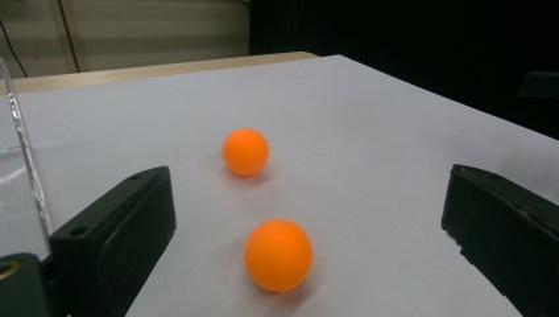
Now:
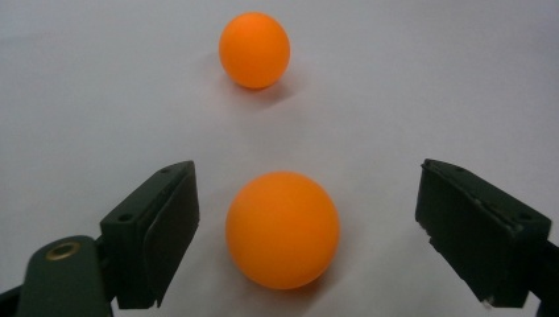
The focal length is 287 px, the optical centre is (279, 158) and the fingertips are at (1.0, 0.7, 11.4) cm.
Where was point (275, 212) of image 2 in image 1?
[275, 238]
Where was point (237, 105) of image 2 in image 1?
[232, 185]
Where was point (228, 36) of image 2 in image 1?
[229, 141]
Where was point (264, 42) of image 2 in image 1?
[252, 145]
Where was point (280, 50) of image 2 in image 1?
[263, 150]
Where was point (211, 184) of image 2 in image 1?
[221, 238]
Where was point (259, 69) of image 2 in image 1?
[250, 162]
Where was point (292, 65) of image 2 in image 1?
[271, 161]
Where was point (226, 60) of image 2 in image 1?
[226, 156]
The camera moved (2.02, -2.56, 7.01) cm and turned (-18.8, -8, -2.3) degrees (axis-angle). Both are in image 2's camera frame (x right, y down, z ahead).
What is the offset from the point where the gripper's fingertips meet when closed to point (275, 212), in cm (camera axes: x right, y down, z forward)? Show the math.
Match in image 1: (275, 238)
Lens distortion: small
Corrected for the turn = (275, 238) rotated by (18.8, 8, 2.3) degrees = (314, 143)
Disparity in y = 143 - 212 = -69 px
Pixels from centre = 143 - 158 = -15 px
Depth = (focal length * move down - pixels from centre * move ahead) / disparity = (287 * (-2.56) - (-15) * 7.01) / (-69) = (-734.72 - (-105.15)) / (-69) = -629.57 / (-69) = 9.1 cm
Right of the camera = (x - centre x) * depth / focal length = (275 - 279) * 9.1 / 287 = -0.1 cm
Down from the camera = (y - centre y) * depth / focal length = (212 - 158) * 9.1 / 287 = 1.7 cm
From the fingertips = (right, down, depth) - fingertips = (-0.1, 1.7, 9.1) - (1.0, 0.7, 11.4) = (-1.1, 1.0, -2.3) cm
Between the fingers? yes
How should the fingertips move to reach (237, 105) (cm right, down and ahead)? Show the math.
Match in image 1: (232, 185)
Lens distortion: small
Corrected for the turn = (232, 185) rotated by (18.8, 8, 2.3) degrees = (273, 88)
Disparity in x = 273 - 237 = 36 px
Pixels from centre = 273 - 279 = -6 px
Depth = (focal length * move right - pixels from centre * move ahead) / disparity = (287 * 2.02 - (-6) * 7.01) / 36 = (579.74 - (-42.06)) / 36 = 621.8 / 36 = 17.3 cm
Right of the camera = (x - centre x) * depth / focal length = (237 - 279) * 17.3 / 287 = -2.5 cm
Down from the camera = (y - centre y) * depth / focal length = (105 - 158) * 17.3 / 287 = -3.2 cm
From the fingertips = (right, down, depth) - fingertips = (-2.5, -3.2, 17.3) - (1.0, 0.7, 11.4) = (-3.5, -3.9, 5.9) cm
Between the fingers? no
